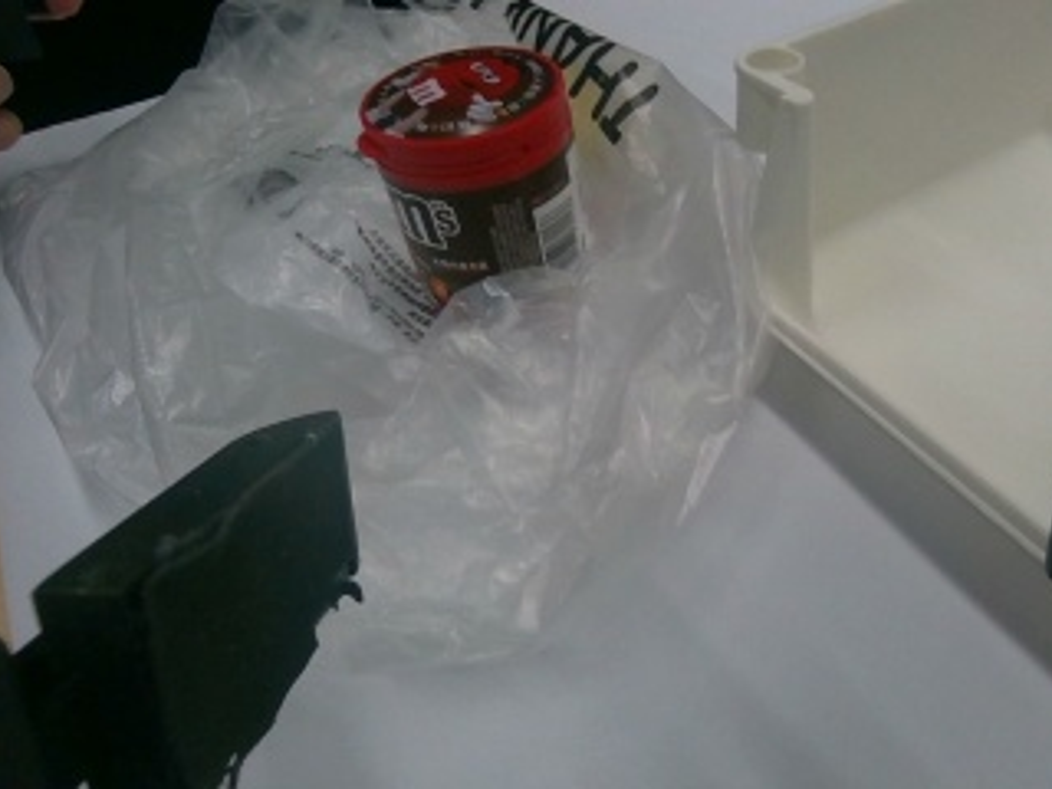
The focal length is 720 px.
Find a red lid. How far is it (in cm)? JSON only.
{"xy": [465, 113], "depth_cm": 20.7}
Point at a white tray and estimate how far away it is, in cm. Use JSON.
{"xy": [1047, 205], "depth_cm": 27.2}
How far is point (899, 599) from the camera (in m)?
0.178
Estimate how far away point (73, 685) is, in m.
0.055
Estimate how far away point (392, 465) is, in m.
0.190
